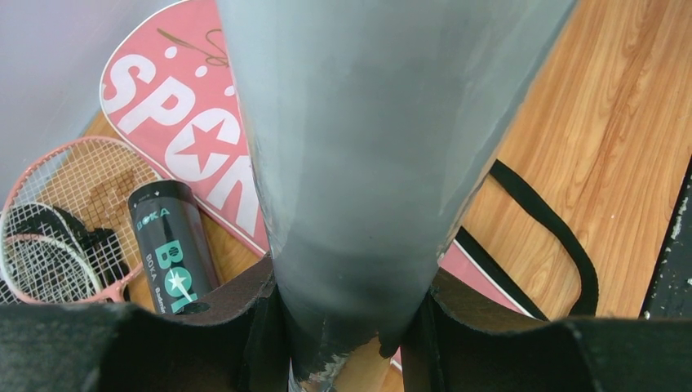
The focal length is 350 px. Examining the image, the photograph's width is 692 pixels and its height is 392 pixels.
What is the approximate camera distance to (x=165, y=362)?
0.043 meters

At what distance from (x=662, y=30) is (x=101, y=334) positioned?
50.3 centimetres

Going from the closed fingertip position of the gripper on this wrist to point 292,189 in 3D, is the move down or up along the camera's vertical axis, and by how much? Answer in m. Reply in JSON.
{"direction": "up", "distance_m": 0.019}

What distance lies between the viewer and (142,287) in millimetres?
402

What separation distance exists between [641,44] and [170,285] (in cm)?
51.9

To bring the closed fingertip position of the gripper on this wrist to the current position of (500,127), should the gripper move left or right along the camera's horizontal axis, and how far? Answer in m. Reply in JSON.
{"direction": "right", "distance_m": 0.026}

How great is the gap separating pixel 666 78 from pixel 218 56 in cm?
51.8

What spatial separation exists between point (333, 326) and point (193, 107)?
0.456 m

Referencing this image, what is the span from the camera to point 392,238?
0.069m

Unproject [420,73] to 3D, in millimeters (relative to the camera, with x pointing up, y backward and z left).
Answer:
(17, -47, -9)

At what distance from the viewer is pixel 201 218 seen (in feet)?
1.355

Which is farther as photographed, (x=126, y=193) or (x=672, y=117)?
(x=126, y=193)

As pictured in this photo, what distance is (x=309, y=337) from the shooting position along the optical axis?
101 millimetres

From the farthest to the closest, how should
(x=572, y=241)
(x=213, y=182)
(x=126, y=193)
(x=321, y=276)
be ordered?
1. (x=126, y=193)
2. (x=213, y=182)
3. (x=572, y=241)
4. (x=321, y=276)

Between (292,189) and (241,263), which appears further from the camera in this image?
(241,263)

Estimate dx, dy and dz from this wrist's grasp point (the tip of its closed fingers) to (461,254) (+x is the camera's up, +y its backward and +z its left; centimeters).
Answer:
(-3.2, -16.9, -10.0)

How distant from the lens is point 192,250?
34.3 centimetres

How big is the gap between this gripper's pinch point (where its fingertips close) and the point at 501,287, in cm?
20.7

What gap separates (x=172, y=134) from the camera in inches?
18.07

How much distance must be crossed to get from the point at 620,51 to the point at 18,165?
2.545 ft

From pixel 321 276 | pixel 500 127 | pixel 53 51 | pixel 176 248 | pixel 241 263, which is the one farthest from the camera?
pixel 53 51

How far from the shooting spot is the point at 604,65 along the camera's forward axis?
359mm

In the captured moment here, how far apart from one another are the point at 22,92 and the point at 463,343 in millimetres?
646

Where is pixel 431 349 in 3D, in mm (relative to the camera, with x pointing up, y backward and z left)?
(-34, -80, -18)

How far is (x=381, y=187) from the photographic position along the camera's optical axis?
60mm

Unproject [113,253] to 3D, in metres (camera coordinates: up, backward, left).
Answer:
(-0.064, -0.412, 0.282)

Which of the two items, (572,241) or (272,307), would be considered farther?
(572,241)
